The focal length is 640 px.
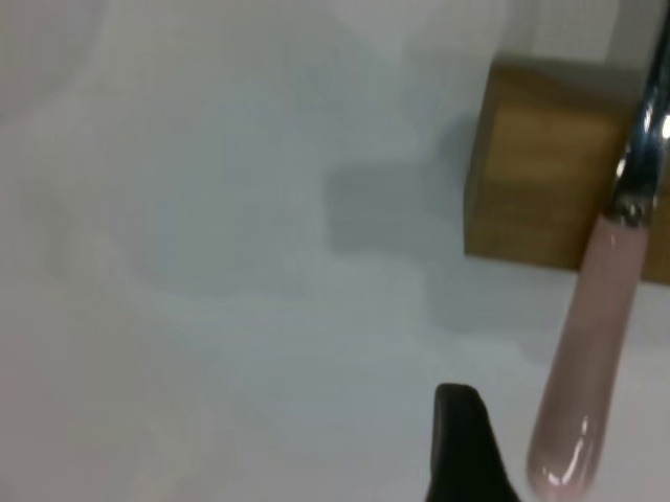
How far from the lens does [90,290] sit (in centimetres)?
19.1

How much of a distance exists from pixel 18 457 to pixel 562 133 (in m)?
0.215

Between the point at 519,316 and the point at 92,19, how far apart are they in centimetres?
13.1

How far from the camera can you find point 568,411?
0.123m

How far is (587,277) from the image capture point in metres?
0.121

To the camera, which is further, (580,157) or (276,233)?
(276,233)

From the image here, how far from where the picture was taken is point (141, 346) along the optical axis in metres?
0.198

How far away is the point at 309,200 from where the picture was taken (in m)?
0.166

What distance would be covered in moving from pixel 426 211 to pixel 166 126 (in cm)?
6.9

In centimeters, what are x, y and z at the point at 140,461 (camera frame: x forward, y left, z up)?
(22.3, 6.6, -7.1)

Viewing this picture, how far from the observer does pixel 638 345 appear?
171mm

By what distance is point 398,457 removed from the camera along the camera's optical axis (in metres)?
0.204

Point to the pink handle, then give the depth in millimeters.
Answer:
(596, 344), 121 millimeters

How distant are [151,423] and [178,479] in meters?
0.026

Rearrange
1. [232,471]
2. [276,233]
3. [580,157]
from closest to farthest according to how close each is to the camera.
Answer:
[580,157]
[276,233]
[232,471]

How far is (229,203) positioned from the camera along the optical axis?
0.170 meters

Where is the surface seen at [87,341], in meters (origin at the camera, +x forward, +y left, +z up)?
(0.200, 0.076, -0.027)

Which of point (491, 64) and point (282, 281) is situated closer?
point (491, 64)
